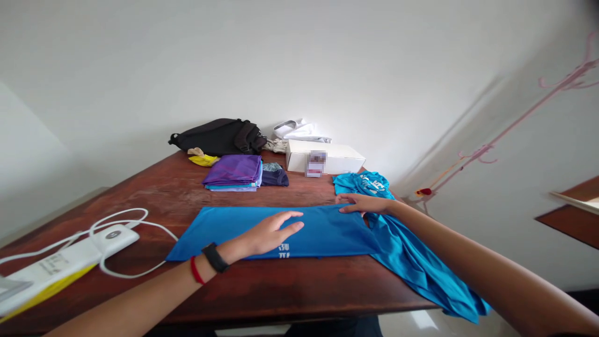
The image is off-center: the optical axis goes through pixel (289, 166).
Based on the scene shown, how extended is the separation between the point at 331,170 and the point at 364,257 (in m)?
0.397

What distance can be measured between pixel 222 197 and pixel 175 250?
0.198 m

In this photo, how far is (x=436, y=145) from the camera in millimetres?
1187

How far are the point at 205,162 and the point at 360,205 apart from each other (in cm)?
61.5

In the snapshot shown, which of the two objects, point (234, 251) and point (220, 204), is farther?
point (220, 204)

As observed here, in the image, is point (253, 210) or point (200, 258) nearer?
point (200, 258)

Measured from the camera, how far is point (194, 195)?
462 millimetres

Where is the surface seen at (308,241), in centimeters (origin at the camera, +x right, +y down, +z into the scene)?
(4.5, 23.6, 34.4)

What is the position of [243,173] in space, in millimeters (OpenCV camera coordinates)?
(-167, 32, 514)

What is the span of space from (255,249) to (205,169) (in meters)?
0.495

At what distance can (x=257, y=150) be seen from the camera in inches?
26.38

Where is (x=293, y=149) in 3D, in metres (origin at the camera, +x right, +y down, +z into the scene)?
(0.015, -0.101, 0.634)

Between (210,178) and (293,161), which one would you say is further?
(293,161)

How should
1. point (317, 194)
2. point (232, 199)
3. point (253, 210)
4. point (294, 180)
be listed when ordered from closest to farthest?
point (253, 210)
point (232, 199)
point (317, 194)
point (294, 180)

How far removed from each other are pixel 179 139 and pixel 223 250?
2.285ft

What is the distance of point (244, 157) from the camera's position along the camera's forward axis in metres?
0.624

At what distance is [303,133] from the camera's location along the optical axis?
37.29 inches

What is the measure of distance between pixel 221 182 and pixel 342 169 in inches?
19.91

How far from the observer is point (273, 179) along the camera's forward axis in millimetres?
553

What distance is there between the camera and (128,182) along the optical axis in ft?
1.627

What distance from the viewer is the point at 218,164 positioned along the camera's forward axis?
0.542 metres

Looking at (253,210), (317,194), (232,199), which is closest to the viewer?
(253,210)

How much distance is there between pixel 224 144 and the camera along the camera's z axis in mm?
685
